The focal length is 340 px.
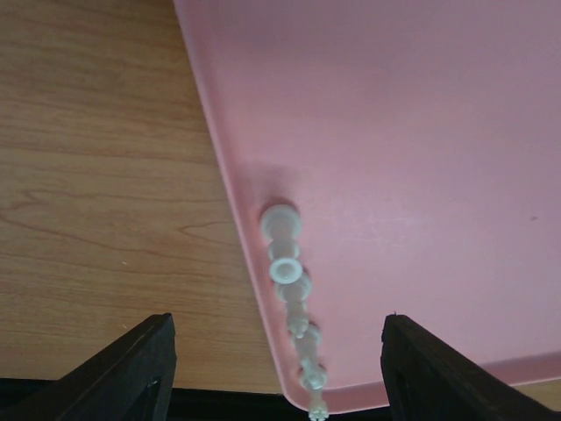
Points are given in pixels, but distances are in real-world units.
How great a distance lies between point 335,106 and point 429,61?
0.129 ft

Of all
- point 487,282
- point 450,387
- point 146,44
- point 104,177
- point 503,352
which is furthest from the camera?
point 503,352

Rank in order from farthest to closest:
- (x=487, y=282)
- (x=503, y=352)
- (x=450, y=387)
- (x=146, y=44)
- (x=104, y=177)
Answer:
(x=503, y=352) > (x=487, y=282) > (x=104, y=177) > (x=146, y=44) > (x=450, y=387)

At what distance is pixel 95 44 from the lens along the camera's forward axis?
126 mm

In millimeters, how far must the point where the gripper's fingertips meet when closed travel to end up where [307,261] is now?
81

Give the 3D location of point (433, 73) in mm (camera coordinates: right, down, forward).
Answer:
(62, -55, 134)

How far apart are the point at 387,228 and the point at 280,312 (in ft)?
0.240

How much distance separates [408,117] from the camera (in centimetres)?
14.2

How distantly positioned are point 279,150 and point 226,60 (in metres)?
0.041

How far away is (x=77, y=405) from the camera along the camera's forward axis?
2.15 inches

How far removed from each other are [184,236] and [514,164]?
15.7 cm

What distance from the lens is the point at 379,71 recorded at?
13.3 cm

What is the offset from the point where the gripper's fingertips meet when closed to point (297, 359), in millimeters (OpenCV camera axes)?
(12, 54, 111)

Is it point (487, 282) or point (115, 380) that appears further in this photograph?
point (487, 282)

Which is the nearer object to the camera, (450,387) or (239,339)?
(450,387)

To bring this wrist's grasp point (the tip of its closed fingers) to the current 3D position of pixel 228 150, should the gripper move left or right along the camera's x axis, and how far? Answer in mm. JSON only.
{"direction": "left", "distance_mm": 21}

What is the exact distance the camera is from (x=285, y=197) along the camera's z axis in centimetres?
15.7

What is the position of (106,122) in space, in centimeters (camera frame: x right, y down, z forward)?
(-7.0, -3.7, 13.9)

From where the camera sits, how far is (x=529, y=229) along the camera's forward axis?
6.76 inches

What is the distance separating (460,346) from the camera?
0.696 feet

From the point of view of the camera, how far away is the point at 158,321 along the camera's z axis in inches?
3.48

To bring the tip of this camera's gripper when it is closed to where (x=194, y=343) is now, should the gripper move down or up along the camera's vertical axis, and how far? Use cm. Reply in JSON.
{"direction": "down", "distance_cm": 4.3}

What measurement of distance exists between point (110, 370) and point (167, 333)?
0.030 m

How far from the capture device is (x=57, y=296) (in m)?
0.181

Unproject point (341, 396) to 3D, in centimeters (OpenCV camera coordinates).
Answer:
(4.2, 12.1, 22.4)

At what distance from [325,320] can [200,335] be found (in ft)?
0.240
